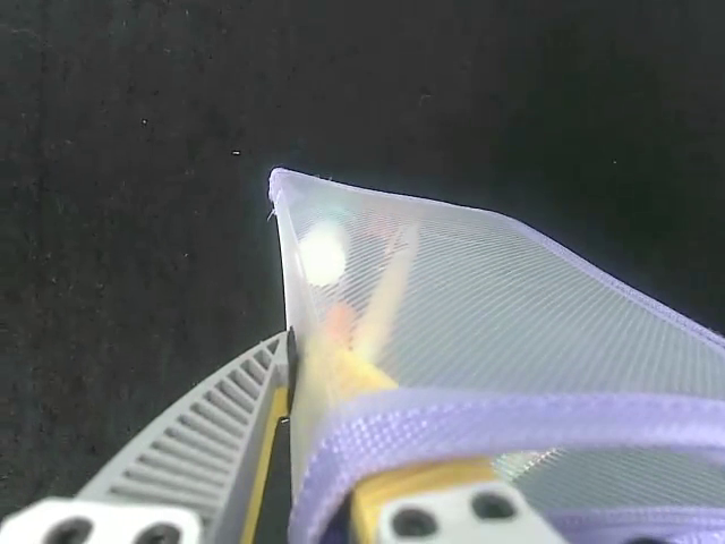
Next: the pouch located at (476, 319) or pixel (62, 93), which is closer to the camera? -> the pouch located at (476, 319)
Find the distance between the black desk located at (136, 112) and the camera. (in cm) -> around 24 centimeters
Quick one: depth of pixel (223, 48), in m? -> around 0.24 meters
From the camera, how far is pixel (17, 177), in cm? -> around 23 centimeters
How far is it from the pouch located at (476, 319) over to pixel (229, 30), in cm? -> around 18 centimeters
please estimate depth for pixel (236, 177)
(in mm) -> around 248 millimeters
